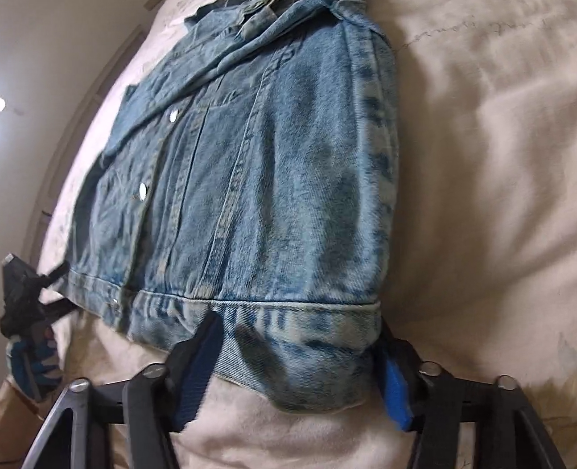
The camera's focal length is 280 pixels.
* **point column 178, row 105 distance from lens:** 27.6 centimeters.
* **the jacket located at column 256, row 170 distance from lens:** 14.7 centimeters.
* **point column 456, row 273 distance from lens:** 8.7 centimeters.
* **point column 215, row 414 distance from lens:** 11.8 centimeters.
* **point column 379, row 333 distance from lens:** 8.6 centimeters.
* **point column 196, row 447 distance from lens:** 12.2 centimeters.
